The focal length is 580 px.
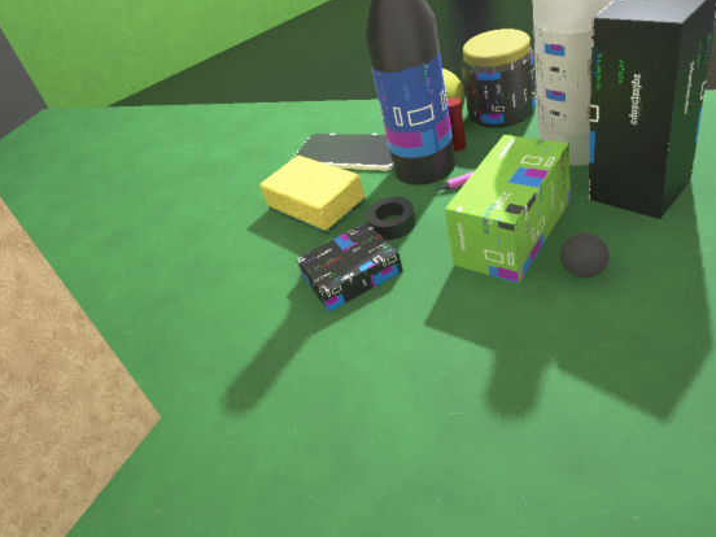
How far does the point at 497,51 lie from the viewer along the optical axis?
69.3 centimetres

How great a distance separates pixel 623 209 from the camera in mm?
598

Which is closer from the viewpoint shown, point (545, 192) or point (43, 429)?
point (43, 429)

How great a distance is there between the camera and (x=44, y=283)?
401 millimetres

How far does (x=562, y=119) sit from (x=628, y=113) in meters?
0.112

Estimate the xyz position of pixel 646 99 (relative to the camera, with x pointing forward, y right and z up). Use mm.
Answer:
(505, 244, 145)

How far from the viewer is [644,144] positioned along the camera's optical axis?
0.535 m

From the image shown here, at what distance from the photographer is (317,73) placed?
2738 millimetres

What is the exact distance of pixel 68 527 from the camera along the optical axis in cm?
46.5

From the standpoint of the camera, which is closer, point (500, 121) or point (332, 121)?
point (500, 121)

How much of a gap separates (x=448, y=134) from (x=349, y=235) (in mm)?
176

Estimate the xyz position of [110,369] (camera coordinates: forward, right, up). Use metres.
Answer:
(0.468, -0.203, -0.082)

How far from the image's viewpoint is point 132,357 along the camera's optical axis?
593 mm

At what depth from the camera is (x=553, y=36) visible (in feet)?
1.888

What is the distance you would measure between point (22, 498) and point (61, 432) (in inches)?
1.98

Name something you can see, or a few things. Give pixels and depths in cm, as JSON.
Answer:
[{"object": "cylinder", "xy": [457, 123], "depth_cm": 71.0}, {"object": "phone", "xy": [348, 151], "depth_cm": 78.0}, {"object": "jar", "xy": [498, 78], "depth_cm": 70.1}, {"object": "ball", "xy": [584, 254], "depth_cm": 51.8}]

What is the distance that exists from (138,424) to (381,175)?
408mm
